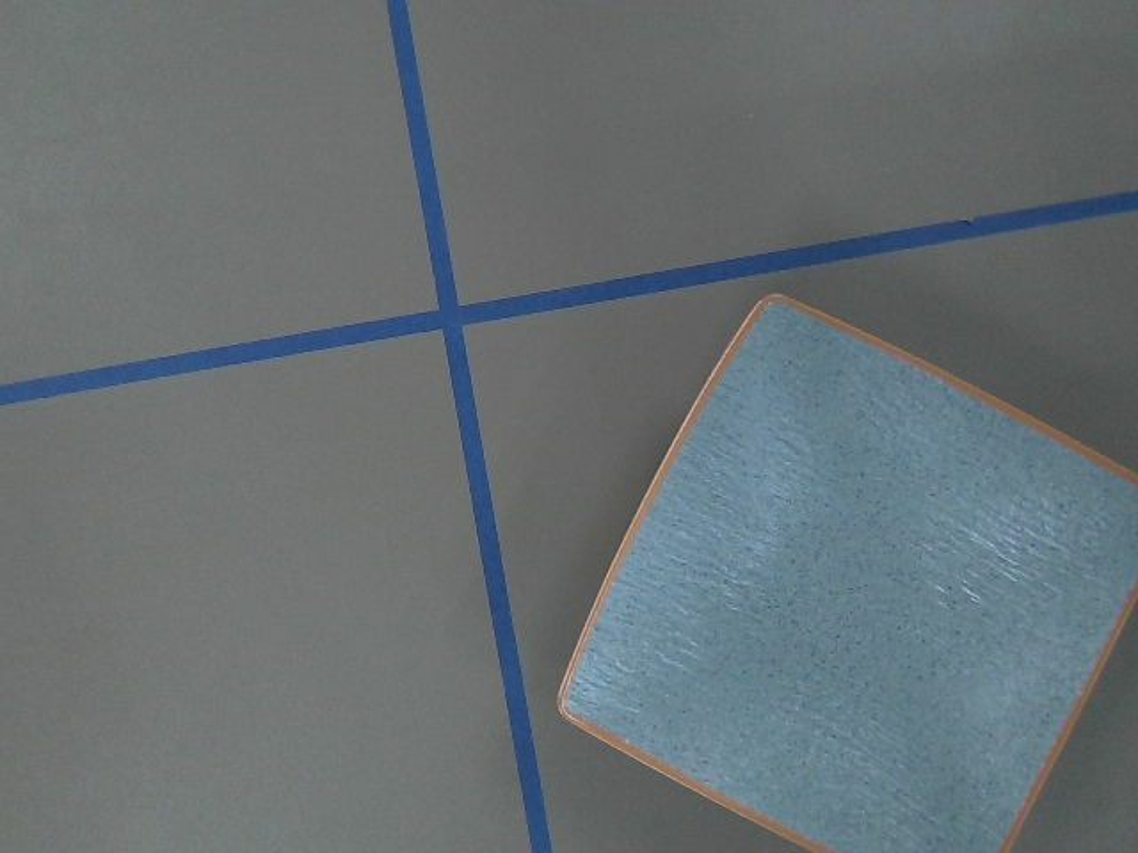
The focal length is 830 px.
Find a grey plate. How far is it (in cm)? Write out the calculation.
Location: (854, 587)
Edge pixels: (754, 822), (972, 386)
Span in the image = √((972 − 754)² + (822 − 386)²) = 487 px
Physical span ≈ 21.4 cm
Distance from the camera = focal length × physical span ÷ span in the image = 830 × 21.4 ÷ 487 = 36.5 cm
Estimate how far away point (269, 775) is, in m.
0.42
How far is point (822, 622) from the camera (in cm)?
37.1
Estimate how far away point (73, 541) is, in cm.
42.3
